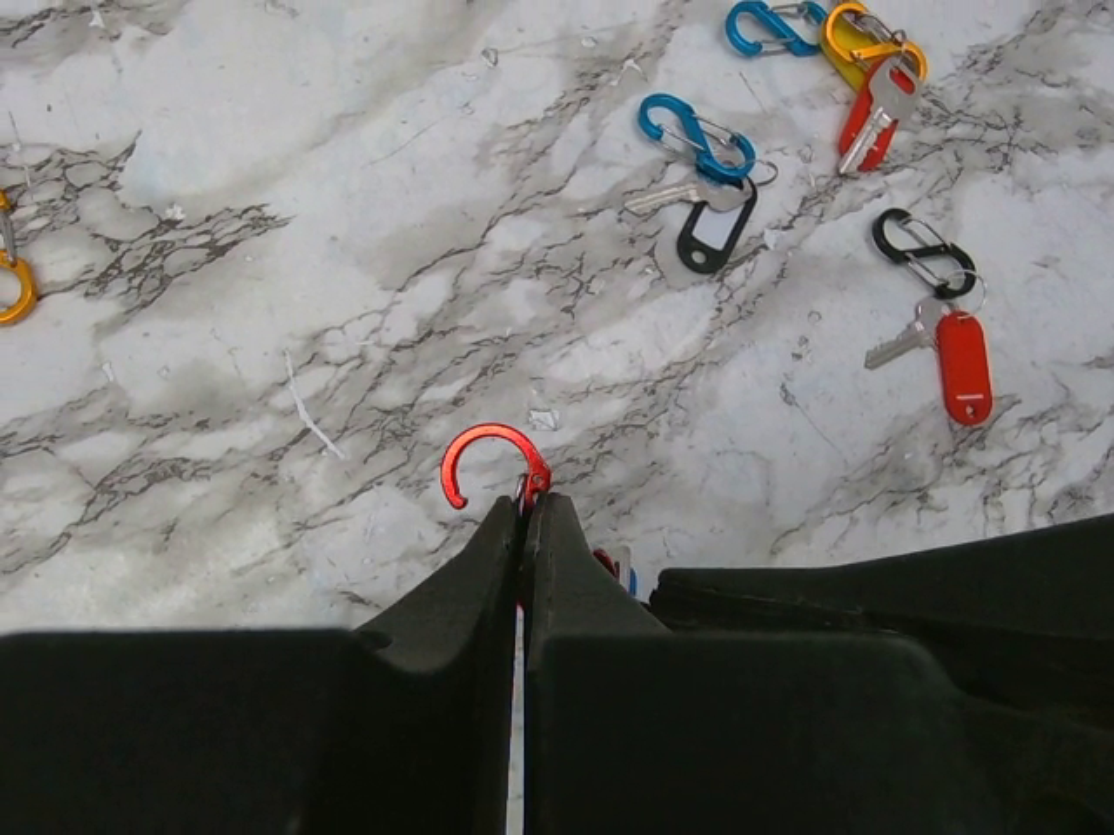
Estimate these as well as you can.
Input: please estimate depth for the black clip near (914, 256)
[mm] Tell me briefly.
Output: Relative to the camera, the black clip near (914, 256) sits at a depth of 286 millimeters.
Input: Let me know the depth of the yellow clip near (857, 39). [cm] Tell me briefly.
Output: The distance from the camera to the yellow clip near (857, 39) is 29.4 centimeters.
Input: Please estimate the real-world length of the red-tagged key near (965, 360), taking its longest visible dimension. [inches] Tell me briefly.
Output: The actual length of the red-tagged key near (965, 360) is close to 1.9 inches.
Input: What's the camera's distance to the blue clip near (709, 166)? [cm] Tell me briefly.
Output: Relative to the camera, the blue clip near (709, 166) sits at a depth of 27.0 centimeters.
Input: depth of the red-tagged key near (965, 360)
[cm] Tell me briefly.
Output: The distance between the lens and the red-tagged key near (965, 360) is 28.7 centimeters.
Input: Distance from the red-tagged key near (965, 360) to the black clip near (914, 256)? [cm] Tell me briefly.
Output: The black clip near (914, 256) and the red-tagged key near (965, 360) are 4.9 centimeters apart.
